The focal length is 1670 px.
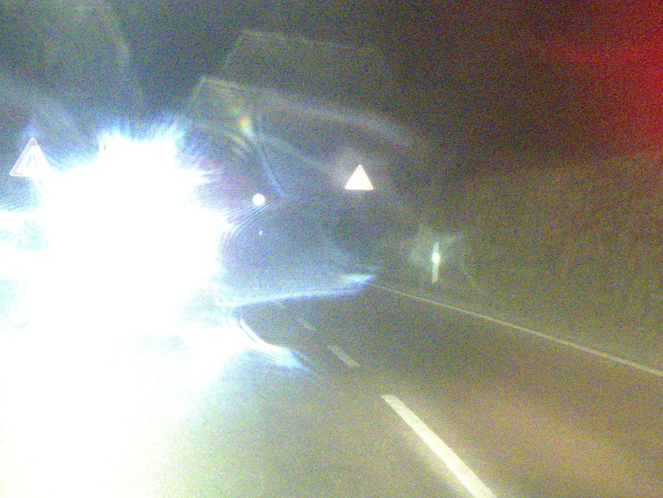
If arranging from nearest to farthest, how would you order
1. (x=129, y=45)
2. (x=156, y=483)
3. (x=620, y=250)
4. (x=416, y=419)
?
(x=156, y=483) → (x=416, y=419) → (x=620, y=250) → (x=129, y=45)

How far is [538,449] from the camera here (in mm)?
11665

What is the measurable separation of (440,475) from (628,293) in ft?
47.1

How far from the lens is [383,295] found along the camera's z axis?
50.5m

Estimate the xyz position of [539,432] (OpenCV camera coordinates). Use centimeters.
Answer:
(157, 137, 1261)

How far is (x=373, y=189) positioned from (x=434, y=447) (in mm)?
38856

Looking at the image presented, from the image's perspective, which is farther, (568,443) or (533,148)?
(533,148)

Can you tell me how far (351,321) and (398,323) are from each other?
1416mm

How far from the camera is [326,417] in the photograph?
13008mm

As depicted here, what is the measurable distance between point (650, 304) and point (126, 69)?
12.9 m

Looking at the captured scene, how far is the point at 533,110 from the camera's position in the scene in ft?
152

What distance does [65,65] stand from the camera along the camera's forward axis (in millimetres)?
31552

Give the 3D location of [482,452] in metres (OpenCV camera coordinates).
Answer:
(0.99, 1.33, 11.02)

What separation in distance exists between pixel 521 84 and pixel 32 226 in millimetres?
19520

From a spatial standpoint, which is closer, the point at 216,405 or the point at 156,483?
the point at 156,483

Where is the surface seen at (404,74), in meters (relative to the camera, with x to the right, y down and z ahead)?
(2.20, -5.20, 50.21)

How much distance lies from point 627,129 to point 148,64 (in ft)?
42.7

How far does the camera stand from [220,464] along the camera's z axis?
10.8 meters

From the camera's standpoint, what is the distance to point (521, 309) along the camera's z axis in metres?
27.4

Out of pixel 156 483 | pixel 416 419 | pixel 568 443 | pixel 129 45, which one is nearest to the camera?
pixel 156 483

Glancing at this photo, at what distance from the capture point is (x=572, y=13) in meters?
42.7

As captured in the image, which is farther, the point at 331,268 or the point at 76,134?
the point at 331,268

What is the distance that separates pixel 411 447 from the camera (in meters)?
11.7
